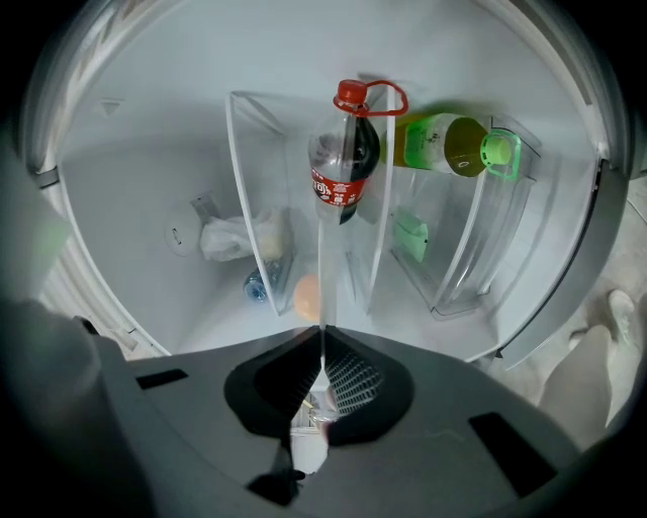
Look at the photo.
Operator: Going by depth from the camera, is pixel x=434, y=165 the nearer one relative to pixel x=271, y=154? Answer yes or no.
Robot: Yes.
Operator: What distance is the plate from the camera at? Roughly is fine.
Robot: The camera can't see the plate from here.
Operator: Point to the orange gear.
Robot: I can't see the orange gear here.
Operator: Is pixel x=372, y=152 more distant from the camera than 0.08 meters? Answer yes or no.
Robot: Yes.
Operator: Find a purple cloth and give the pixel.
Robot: There isn't a purple cloth in this view.
